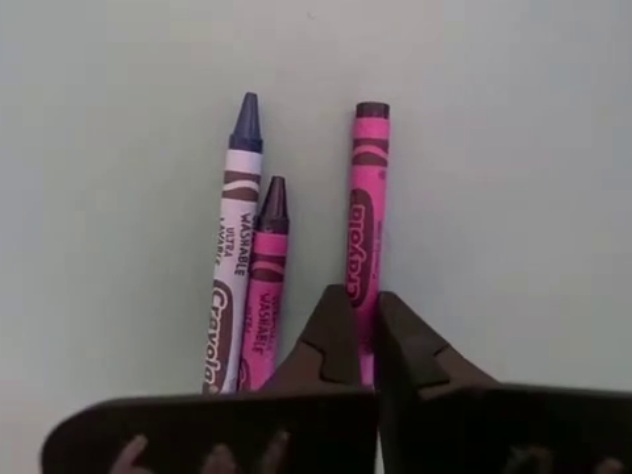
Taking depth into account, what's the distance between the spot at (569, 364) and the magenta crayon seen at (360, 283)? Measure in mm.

72 mm

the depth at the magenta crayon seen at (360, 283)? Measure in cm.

10.2 cm

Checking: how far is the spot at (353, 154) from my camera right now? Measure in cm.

10.2 cm

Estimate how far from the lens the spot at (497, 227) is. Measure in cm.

11.2 cm

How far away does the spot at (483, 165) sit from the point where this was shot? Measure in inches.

4.3 in

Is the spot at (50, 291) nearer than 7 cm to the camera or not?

No

